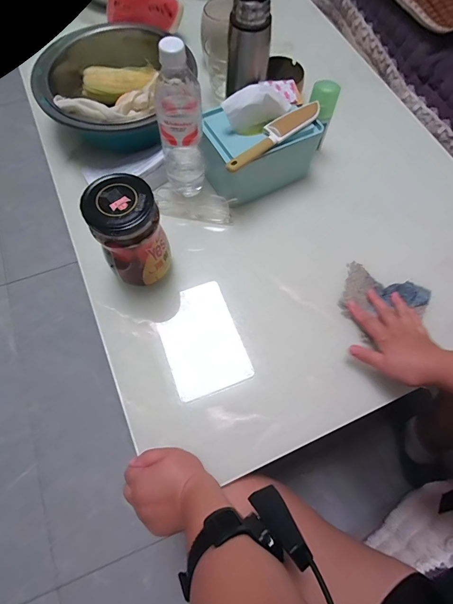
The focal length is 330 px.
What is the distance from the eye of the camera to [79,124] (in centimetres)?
51.3

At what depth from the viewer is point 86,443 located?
2.769 ft

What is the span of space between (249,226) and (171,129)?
19.6 centimetres

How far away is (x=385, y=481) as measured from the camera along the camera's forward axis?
32.96 inches

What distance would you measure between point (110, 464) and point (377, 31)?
58.14 inches

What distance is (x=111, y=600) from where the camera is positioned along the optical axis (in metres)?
0.715

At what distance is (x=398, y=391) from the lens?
1.391ft

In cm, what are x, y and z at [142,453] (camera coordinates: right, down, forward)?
(-10.5, 19.0, 41.6)

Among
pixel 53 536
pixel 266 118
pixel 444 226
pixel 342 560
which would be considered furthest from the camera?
pixel 53 536

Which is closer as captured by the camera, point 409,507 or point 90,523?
point 409,507

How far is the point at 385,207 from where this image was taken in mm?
610

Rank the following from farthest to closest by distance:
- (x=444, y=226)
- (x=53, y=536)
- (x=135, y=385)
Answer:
(x=53, y=536), (x=444, y=226), (x=135, y=385)

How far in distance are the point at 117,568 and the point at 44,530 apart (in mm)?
187

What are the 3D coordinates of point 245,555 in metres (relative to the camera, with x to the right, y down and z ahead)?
(0.015, 0.200, 0.262)

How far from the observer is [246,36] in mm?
491

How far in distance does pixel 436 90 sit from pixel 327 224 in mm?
707

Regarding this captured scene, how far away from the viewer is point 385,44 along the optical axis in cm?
102.5

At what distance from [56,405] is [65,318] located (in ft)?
0.783

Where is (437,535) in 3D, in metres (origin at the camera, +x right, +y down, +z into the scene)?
(0.328, 0.364, 0.517)

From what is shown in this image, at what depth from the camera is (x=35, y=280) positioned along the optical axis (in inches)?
38.72

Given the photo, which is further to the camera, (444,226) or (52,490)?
(52,490)

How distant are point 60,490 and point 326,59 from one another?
118.1 cm

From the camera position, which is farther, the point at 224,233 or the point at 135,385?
the point at 224,233
